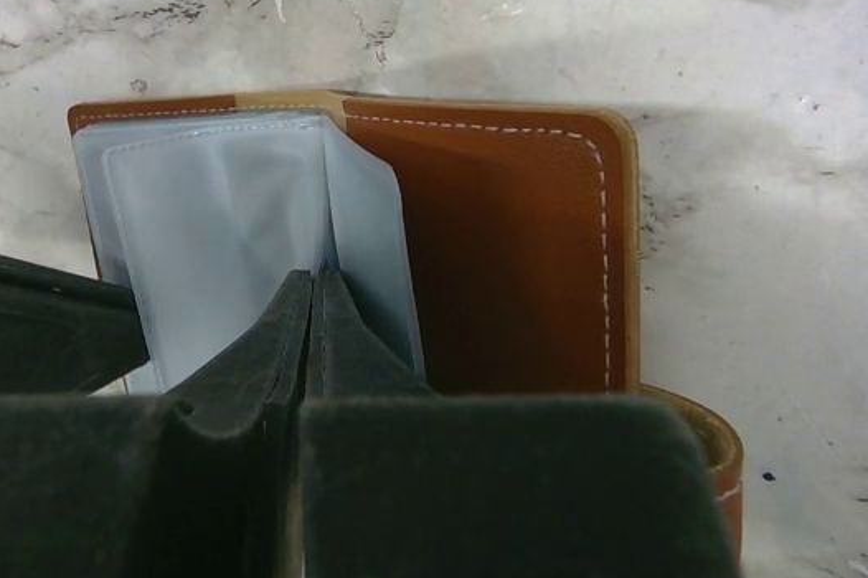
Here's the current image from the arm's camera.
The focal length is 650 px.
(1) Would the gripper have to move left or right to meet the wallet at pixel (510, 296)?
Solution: right
